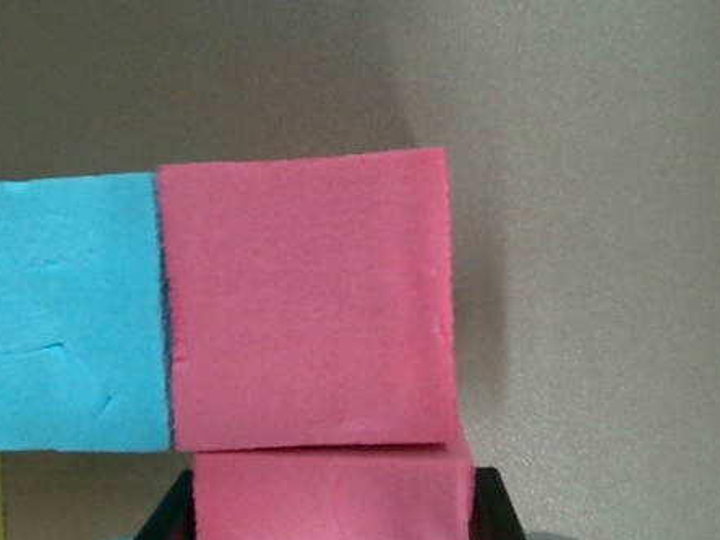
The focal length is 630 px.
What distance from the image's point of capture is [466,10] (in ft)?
0.598

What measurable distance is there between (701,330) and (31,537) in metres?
0.215

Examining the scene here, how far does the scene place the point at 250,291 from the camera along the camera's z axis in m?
0.129

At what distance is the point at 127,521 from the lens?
0.197 metres

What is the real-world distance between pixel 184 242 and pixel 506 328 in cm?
10.1

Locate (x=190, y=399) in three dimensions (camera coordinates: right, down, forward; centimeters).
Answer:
(-3.5, 2.7, 13.1)

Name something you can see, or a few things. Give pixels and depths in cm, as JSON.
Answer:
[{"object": "light blue block", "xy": [23, 308], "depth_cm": 13.0}]

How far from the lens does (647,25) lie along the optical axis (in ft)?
0.588

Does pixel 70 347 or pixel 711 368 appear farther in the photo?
pixel 711 368

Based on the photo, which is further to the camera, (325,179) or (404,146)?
(404,146)

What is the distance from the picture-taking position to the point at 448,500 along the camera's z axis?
0.434 ft

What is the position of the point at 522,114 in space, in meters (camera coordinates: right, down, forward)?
(0.048, -0.046, 0.183)

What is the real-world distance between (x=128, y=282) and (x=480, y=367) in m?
0.105

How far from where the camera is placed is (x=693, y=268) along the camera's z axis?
182mm

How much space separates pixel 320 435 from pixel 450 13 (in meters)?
0.126

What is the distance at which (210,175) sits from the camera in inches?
5.06

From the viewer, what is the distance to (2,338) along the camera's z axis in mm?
131
